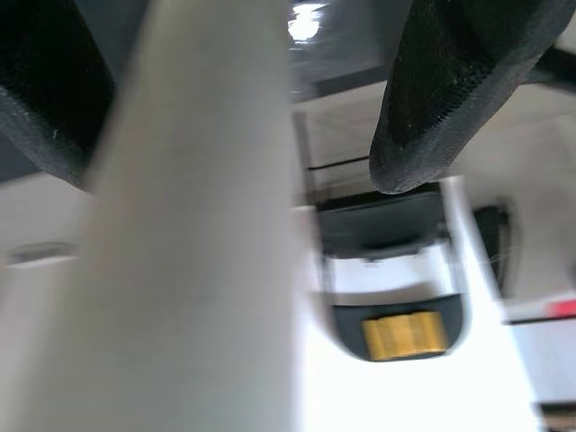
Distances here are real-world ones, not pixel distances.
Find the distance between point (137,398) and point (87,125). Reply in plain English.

Between point (137,398) and point (87,125), the distance is 54 mm.

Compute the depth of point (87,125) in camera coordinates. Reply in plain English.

Looking through the camera, point (87,125) is about 70 mm away.

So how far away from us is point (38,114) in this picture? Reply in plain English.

From the lens, point (38,114) is about 64 mm away.

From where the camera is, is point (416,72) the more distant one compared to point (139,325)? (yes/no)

Yes

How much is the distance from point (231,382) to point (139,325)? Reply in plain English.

In the real scene, point (231,382) and point (139,325) are separated by 13 mm, point to point.

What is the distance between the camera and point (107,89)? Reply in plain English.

The distance from the camera to point (107,89) comes out to 75 mm.

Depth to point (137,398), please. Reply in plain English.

In this image, the depth of point (137,398) is roughly 39 mm.

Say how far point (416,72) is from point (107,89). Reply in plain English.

The estimated distance from point (107,89) to point (416,72) is 62 mm.

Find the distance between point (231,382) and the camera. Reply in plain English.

In camera coordinates, point (231,382) has a depth of 40 mm.

